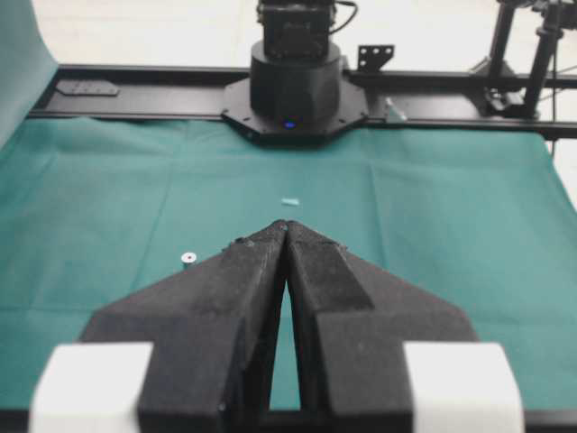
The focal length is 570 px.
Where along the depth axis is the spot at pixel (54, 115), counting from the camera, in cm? 76.1cm
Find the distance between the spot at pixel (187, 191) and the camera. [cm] 63.6cm
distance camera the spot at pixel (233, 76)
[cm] 87.5cm
